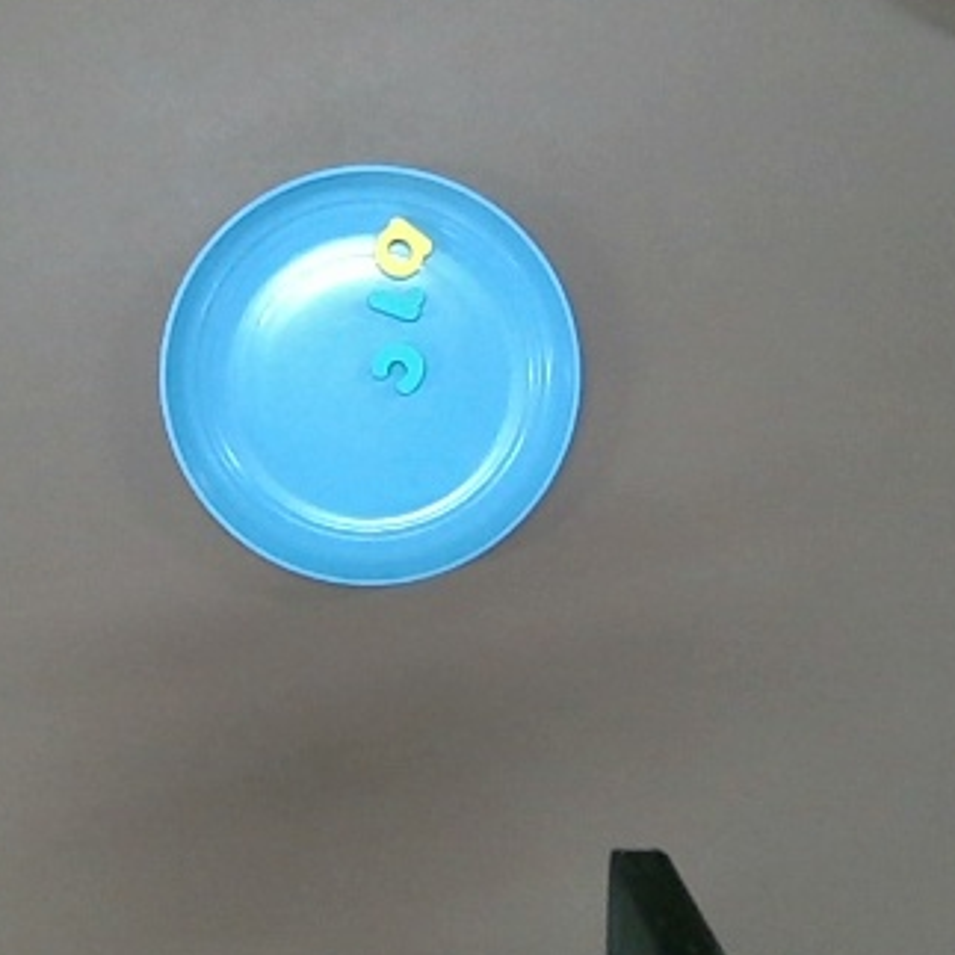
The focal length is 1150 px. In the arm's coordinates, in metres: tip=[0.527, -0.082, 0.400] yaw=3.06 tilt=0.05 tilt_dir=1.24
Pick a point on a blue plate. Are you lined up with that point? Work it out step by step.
Blue plate: at (374, 400)
Going straight down, the gripper lands at: (336, 454)
Offset right in the picture ≈ 0.018 m
Offset up in the picture ≈ 0.026 m
Picture right, in the arm's axes = (cos(yaw), sin(yaw)) = (cos(3.06), sin(3.06)) = (-0.997, 0.082)
Picture up, in the arm's axes = (-sin(yaw), cos(yaw)) = (-0.082, -0.997)
Move = offset right × picture right + offset up × picture up = 0.018 × (-0.997, 0.082) + 0.026 × (-0.082, -0.997) = (-0.020, -0.024) m
Target = tip + move = (0.527, -0.082) + (-0.020, -0.024) = (0.507, -0.106) m
Distance to move = √((-0.020)² + (-0.024)²) = 0.031 m
Lined up (within 0.02 m)? 0.031 ≥ 0.02, so no
